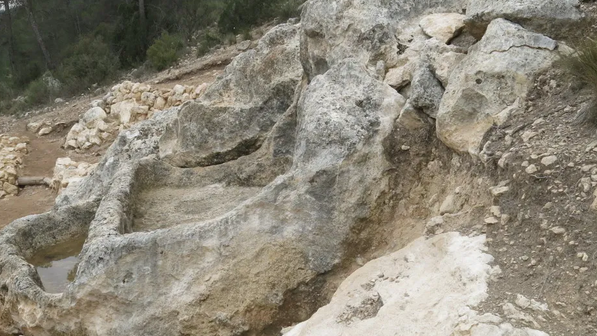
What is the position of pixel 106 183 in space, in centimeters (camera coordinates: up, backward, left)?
(-15, -568, 180)

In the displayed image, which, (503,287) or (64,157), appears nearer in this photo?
(503,287)

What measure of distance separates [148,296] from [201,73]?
32.7 ft

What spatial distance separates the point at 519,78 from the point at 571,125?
0.54 metres

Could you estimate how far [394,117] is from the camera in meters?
3.92

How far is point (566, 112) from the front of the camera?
321 cm

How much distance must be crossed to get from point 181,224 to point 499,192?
2283 mm

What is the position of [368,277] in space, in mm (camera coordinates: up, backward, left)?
(-564, -3134, -360)

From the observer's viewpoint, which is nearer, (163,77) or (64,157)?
(64,157)

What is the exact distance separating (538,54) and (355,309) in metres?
1.88

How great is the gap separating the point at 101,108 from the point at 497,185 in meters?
10.5

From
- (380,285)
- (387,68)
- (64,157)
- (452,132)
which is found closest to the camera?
(380,285)

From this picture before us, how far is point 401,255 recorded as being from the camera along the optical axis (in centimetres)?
315

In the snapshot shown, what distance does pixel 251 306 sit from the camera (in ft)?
11.7

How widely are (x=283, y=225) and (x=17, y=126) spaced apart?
11.9 metres

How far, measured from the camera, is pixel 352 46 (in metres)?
4.85

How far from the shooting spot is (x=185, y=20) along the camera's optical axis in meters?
19.2

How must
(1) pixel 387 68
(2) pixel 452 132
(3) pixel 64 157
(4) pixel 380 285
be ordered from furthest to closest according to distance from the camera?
(3) pixel 64 157 > (1) pixel 387 68 > (2) pixel 452 132 > (4) pixel 380 285

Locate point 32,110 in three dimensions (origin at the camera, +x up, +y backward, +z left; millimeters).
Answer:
(1474, -15476, 6785)

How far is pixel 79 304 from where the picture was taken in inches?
145

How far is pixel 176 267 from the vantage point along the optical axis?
11.8ft

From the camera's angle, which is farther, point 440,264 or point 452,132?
point 452,132

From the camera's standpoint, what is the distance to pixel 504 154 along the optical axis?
10.4 feet
